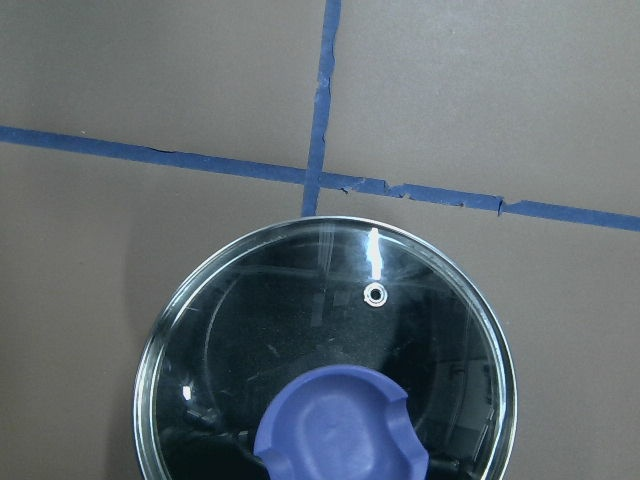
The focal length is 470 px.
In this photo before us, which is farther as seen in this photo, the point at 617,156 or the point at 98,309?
the point at 617,156

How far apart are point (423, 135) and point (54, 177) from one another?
9.29 inches

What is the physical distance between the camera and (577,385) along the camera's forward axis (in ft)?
1.031

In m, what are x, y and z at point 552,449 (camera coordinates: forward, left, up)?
(0.313, -0.157, -0.140)

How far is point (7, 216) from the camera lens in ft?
0.945

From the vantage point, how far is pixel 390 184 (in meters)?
0.305

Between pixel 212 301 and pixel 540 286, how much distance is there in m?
0.217

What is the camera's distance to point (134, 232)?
0.962 ft

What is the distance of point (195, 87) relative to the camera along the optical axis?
29.6cm

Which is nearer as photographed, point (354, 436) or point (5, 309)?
point (354, 436)

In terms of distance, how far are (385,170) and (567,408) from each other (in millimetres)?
202

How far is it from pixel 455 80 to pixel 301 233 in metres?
0.162

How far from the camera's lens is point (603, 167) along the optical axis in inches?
12.38

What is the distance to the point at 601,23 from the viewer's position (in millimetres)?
313

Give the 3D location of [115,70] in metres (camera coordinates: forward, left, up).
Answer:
(0.292, 0.129, 0.108)

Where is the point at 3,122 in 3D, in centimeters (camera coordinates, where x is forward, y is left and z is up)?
(28.7, 19.7, 7.5)

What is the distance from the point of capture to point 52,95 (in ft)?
0.949

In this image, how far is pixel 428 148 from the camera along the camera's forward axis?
30.6 cm

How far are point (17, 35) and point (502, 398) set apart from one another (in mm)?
353

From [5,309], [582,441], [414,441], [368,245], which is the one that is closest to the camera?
[414,441]

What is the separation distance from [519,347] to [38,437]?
1.032 feet

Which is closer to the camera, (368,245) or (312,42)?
(368,245)

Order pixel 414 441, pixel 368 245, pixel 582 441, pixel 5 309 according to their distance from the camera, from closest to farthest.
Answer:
pixel 414 441 → pixel 368 245 → pixel 5 309 → pixel 582 441
